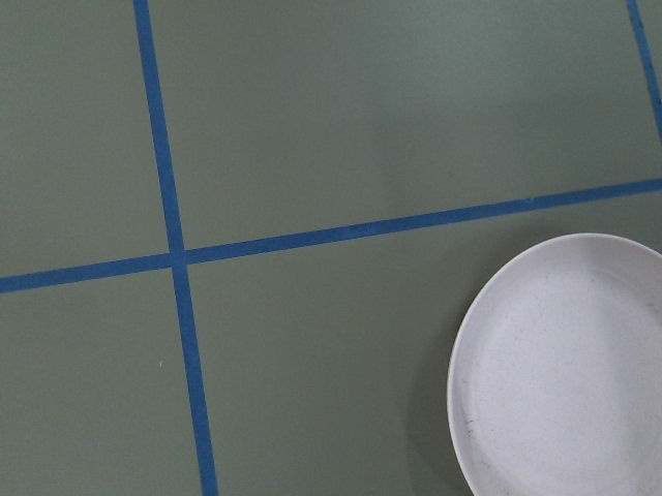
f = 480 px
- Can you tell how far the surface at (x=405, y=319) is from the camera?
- Approximately 34.5 cm
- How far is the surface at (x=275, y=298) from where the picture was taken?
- Approximately 33.2 cm
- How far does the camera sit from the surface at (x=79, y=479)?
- Approximately 30.0 cm
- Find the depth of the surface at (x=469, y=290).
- Approximately 35.6 cm
